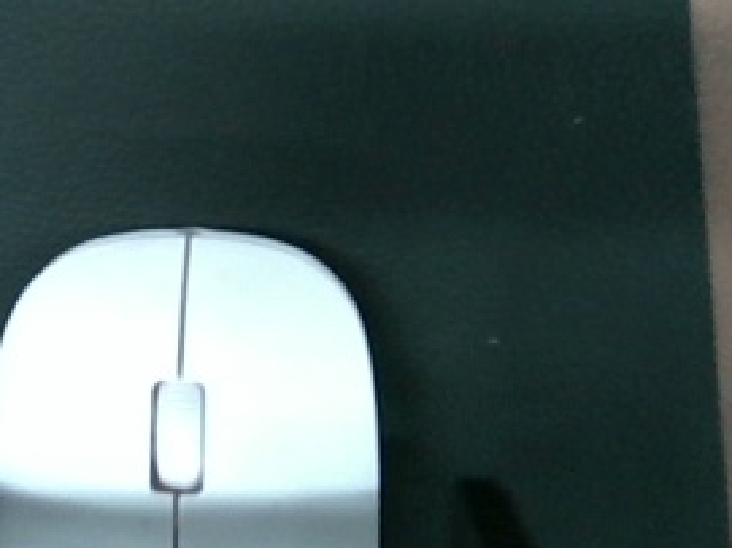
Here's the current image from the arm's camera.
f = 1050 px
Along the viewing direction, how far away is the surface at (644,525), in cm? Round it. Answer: Around 18 centimeters
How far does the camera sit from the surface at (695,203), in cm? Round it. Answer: Around 17 centimeters
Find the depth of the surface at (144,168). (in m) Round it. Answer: Around 0.16 meters
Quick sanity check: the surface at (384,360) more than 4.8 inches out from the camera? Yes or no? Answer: Yes
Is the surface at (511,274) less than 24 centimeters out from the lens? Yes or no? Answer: Yes
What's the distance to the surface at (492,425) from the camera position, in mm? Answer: Around 172 millimeters
